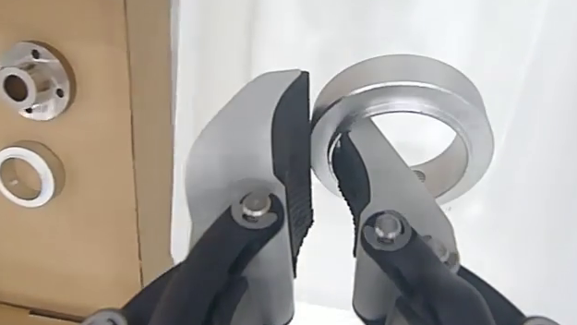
Question: With x growing to the right, is centre_x minus the flanged hub's x less than zero?
Answer: No

Question: Dragging the flanged hub to the right in the image: toward the centre or away from the centre?
Answer: Toward the centre

Question: If y coordinates were measured upward from the bottom edge of the photo, which of the flanged hub or the white washer located at column 28, row 176 would have the larger y?
Answer: The flanged hub

Question: Which side edge, left or right, could the white washer located at column 28, row 176 reach only after the longer sideways trip?
Answer: Right

